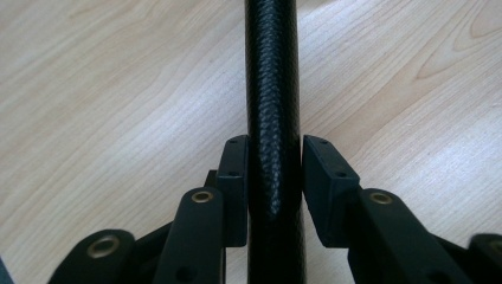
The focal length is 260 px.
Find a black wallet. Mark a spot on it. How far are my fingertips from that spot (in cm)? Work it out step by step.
Where the fingertips would meet: pixel (274, 156), depth ~ 11.2 cm
Black wallet: pixel (272, 89), depth ~ 10.1 cm
Ahead = object depth - fingertip depth = 10.1 - 11.2 = -1.1 cm
Right of the fingertips ~ -0.2 cm
Down from the fingertips ~ -2.7 cm
Distance = sqrt(ahead**2 + right**2 + down**2) = sqrt((-1.1)**2 + (-0.2)**2 + (-2.7)**2) = 2.9 cm
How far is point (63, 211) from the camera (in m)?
0.195
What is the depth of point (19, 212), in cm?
20.0
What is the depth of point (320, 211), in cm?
8.4
